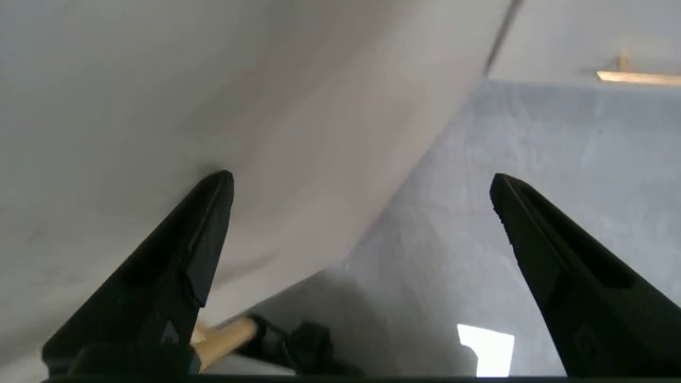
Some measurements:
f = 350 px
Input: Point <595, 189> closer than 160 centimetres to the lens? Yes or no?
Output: yes
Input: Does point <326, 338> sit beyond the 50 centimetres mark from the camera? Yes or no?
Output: yes
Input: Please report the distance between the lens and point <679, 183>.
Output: approx. 64.5 centimetres
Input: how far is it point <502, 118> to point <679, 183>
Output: approx. 33.9 centimetres
